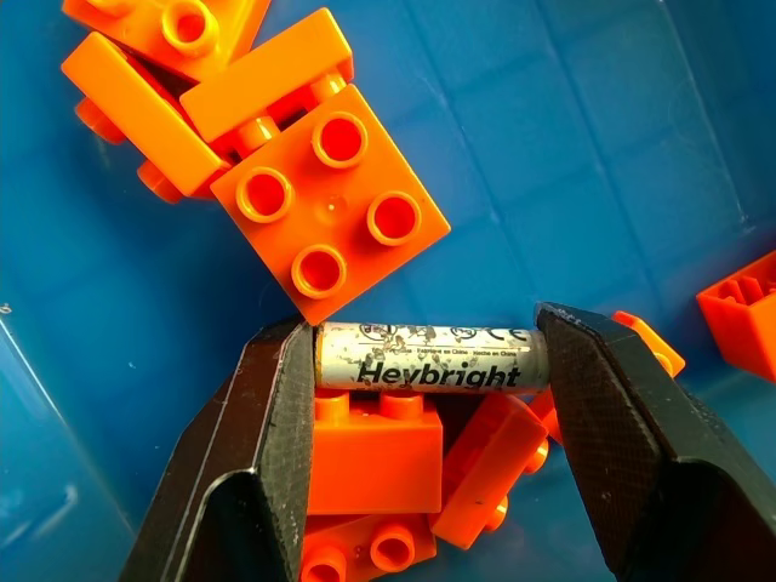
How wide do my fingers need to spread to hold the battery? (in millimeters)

13 mm

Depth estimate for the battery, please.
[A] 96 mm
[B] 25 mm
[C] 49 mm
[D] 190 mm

[A] 96 mm

